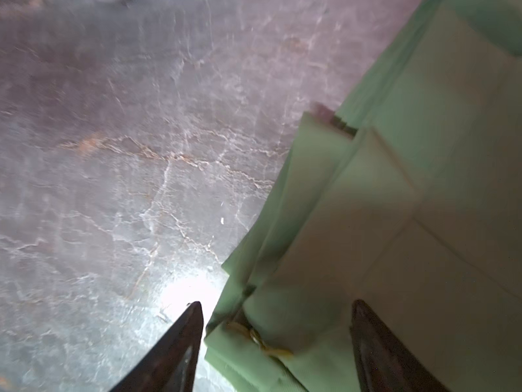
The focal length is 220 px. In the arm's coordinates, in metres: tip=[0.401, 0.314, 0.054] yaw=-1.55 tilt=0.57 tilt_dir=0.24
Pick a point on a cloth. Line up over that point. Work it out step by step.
Cloth: pixel (456, 170)
Going straight down, the gripper lands at: (284, 287)
Offset right in the picture ≈ 0.082 m
Offset up in the picture ≈ 0.061 m
Picture right, in the arm's axes = (cos(yaw), sin(yaw)) = (cos(-1.55), sin(-1.55)) = (0.021, -1.000)
Picture up, in the arm's axes = (-sin(yaw), cos(yaw)) = (1.000, 0.021)
Move = offset right × picture right + offset up × picture up = 0.082 × (0.021, -1.000) + 0.061 × (1.000, 0.021) = (0.063, -0.081) m
Target = tip + move = (0.401, 0.314) + (0.063, -0.081) = (0.464, 0.233) m
Distance to move = √(0.063² + (-0.081)²) = 0.103 m
Lined up before the move (within 0.02 m)? 0.103 ≥ 0.02, so no
